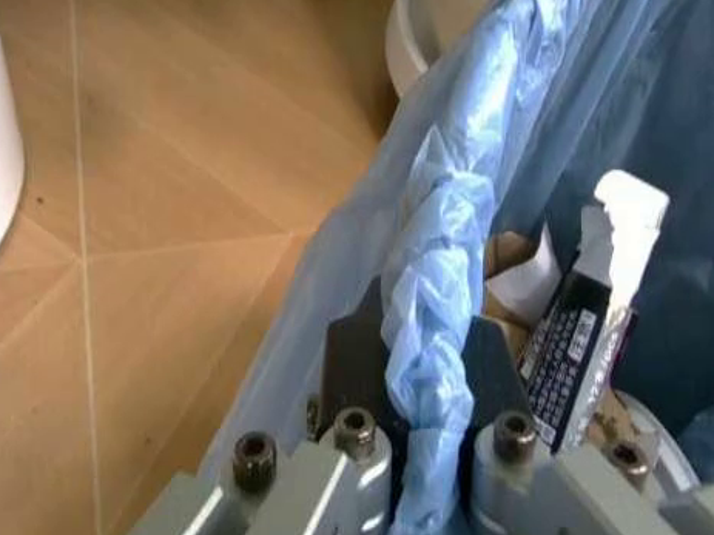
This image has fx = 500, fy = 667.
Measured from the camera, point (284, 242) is 0.549 m away.
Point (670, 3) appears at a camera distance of 0.166 m.
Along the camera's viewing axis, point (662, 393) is 0.239 m out.
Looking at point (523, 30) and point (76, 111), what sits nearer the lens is point (523, 30).
